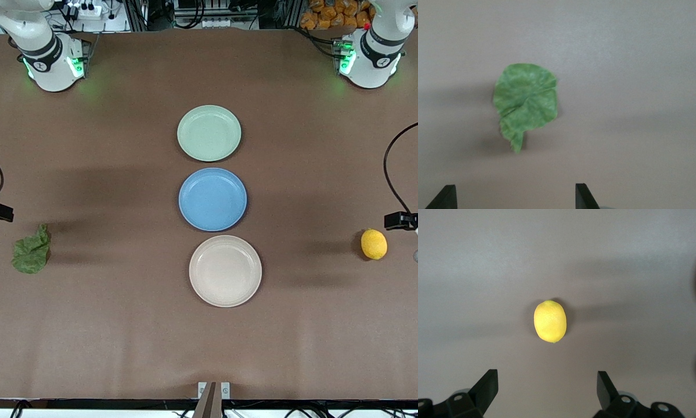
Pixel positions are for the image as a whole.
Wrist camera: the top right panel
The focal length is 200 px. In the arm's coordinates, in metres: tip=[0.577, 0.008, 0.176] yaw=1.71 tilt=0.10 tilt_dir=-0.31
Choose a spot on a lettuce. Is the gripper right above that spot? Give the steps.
Lettuce: pixel (524, 103)
Where the gripper would land: (526, 127)
Offset right in the picture ≈ -0.004 m
Offset up in the picture ≈ 0.040 m
Picture right, in the arm's axes = (cos(yaw), sin(yaw)) = (cos(1.71), sin(1.71)) = (-0.139, 0.990)
Picture up, in the arm's axes = (-sin(yaw), cos(yaw)) = (-0.990, -0.139)
Move = offset right × picture right + offset up × picture up = -0.004 × (-0.139, 0.990) + 0.040 × (-0.990, -0.139) = (-0.039, -0.010) m
New position = tip + move = (0.577, 0.008) + (-0.039, -0.010) = (0.538, -0.002) m
Length of the move = √((-0.039)² + (-0.010)²) = 0.040 m
Lined up (within 0.02 m)? 0.040 ≥ 0.02, so no
